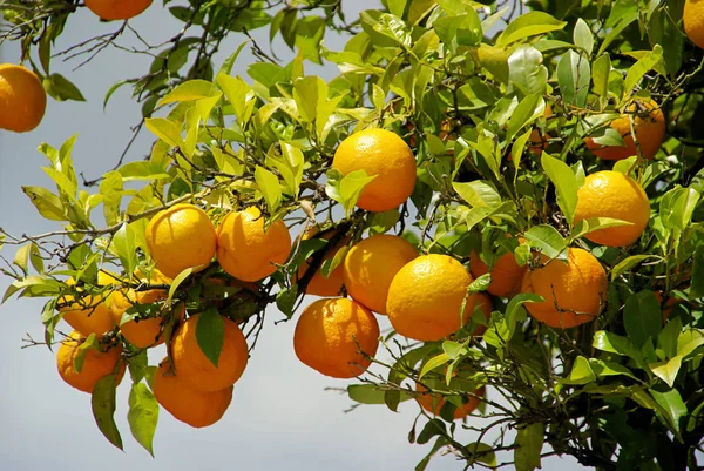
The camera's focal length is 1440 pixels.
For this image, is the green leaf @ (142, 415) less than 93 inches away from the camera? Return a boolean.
true
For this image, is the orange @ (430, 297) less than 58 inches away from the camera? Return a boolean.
true
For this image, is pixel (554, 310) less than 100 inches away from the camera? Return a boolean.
true
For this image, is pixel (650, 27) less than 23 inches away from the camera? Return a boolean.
false
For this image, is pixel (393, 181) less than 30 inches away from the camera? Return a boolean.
false
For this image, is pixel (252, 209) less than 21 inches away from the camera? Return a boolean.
false
